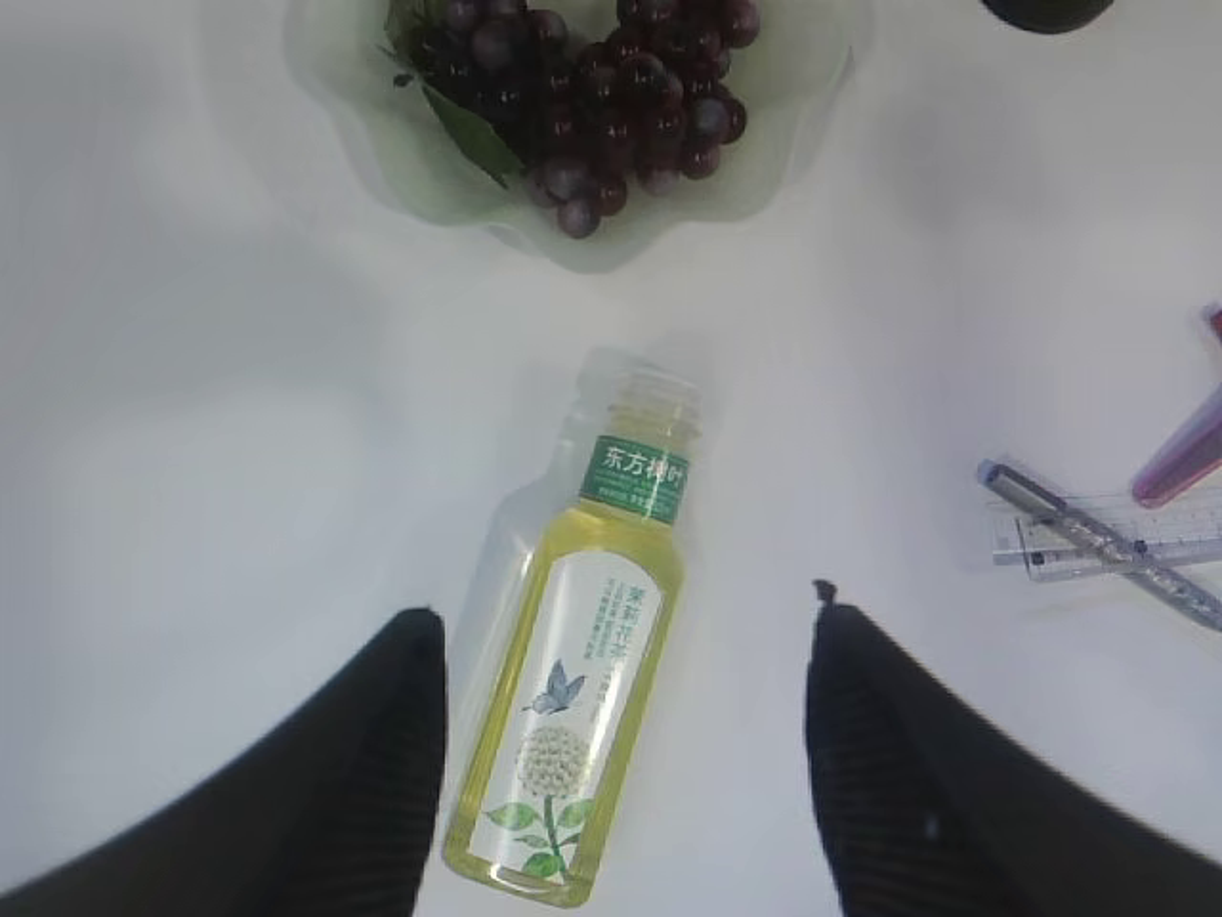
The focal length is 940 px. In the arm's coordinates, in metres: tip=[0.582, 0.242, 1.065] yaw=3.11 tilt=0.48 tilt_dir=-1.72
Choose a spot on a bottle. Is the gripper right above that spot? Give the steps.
Bottle: pixel (575, 734)
Where the gripper would land: (581, 581)
Gap right in the image ≈ -0.001 m
Gap up in the image ≈ -0.056 m
Image right, in the arm's axes = (cos(yaw), sin(yaw)) = (cos(3.11), sin(3.11)) = (-1.000, 0.032)
Image up, in the arm's axes = (-sin(yaw), cos(yaw)) = (-0.032, -1.000)
Move = gap right × image right + gap up × image up = -0.001 × (-1.000, 0.032) + (-0.056) × (-0.032, -1.000) = (0.003, 0.056) m
New position = tip + move = (0.582, 0.242) + (0.003, 0.056) = (0.585, 0.298) m
Length of the move = √(0.003² + 0.056²) = 0.056 m
Lined up (within 0.02 m)? 0.056 ≥ 0.02, so no
